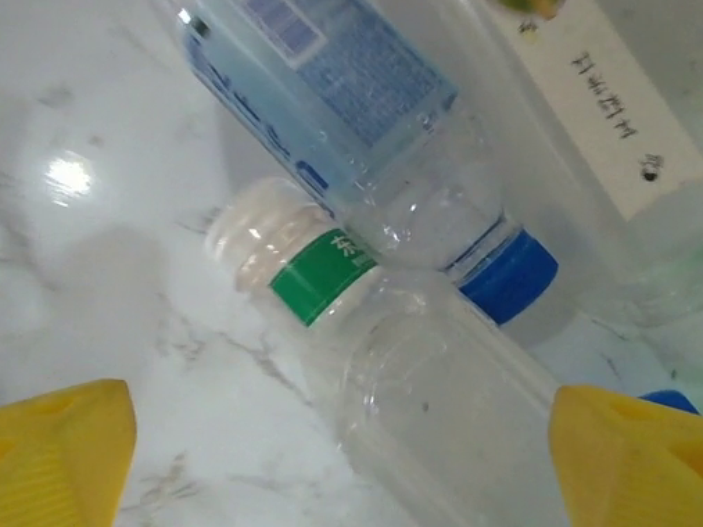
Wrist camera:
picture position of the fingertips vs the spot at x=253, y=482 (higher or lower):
Higher
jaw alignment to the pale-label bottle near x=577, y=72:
Right by 71 mm, then up by 38 mm
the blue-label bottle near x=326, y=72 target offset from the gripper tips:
Left by 6 mm, then up by 38 mm, then forward by 98 mm
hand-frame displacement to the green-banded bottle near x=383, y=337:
Right by 12 mm, then down by 30 mm, then forward by 58 mm
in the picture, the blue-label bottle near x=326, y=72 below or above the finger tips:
Above
